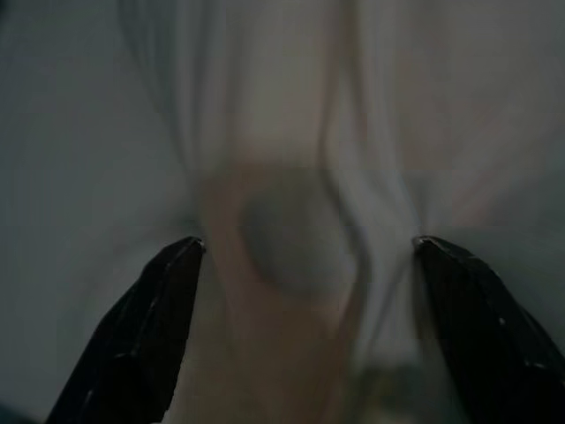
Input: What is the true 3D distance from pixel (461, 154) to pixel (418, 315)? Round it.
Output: 5 cm.
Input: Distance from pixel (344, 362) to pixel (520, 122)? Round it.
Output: 8 cm.
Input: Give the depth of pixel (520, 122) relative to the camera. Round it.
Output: 10 cm.
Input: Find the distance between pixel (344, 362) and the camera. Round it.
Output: 10 cm.
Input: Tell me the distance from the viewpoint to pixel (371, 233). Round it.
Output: 10 cm.
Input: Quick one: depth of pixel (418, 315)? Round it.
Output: 10 cm.
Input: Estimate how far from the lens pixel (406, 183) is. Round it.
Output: 10 cm.
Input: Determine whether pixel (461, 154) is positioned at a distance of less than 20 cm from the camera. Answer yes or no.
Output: Yes.
